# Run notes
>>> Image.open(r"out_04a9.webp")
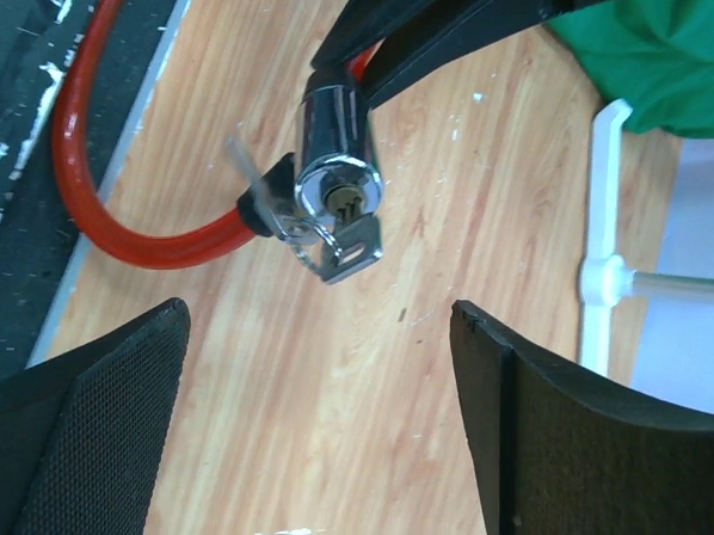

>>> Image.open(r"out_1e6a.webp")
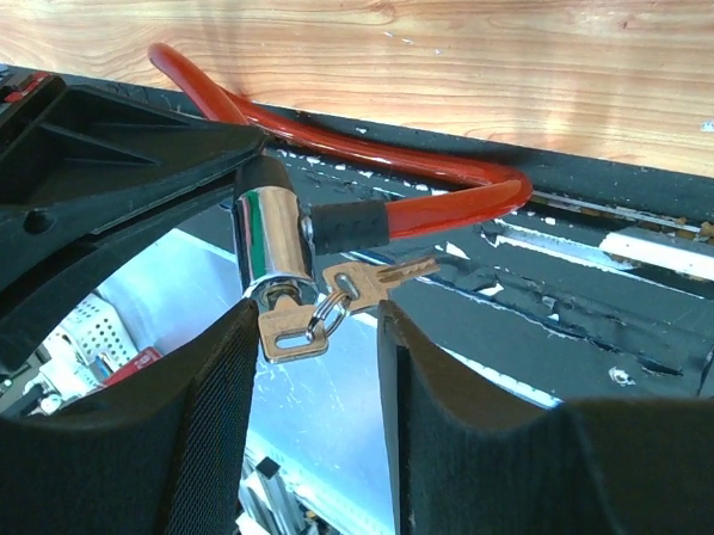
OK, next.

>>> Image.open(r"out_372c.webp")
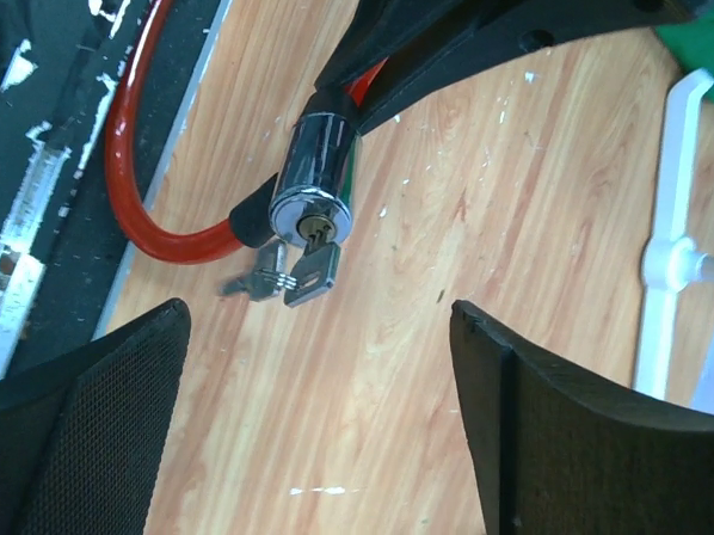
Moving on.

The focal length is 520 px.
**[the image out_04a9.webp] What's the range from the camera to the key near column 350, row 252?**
13 cm

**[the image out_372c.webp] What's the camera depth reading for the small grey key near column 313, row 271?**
14 cm

